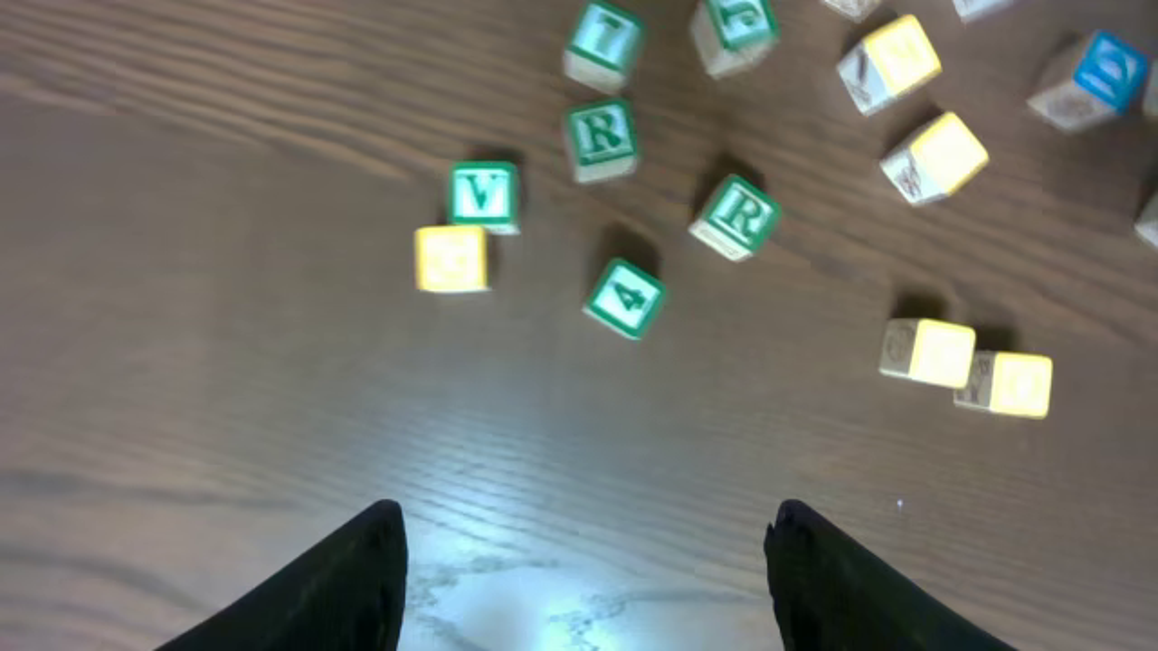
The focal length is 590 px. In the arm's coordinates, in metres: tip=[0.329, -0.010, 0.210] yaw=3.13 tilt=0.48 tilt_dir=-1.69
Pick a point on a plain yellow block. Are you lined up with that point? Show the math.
Plain yellow block: at (453, 245)
Where the gripper would land: (556, 399)
Error right in the picture ≈ -0.051 m
Error up in the picture ≈ 0.076 m
Picture right, in the arm's axes = (cos(yaw), sin(yaw)) = (cos(3.13), sin(3.13)) = (-1.000, 0.012)
Picture up, in the arm's axes = (-sin(yaw), cos(yaw)) = (-0.012, -1.000)
Move = error right × picture right + error up × picture up = -0.051 × (-1.000, 0.012) + 0.076 × (-0.012, -1.000) = (0.050, -0.077) m
New position = tip + move = (0.329, -0.010) + (0.050, -0.077) = (0.379, -0.087) m
Distance to move = √(0.050² + (-0.077)²) = 0.092 m
Lined up (within 0.02 m)? 0.092 ≥ 0.02, so no
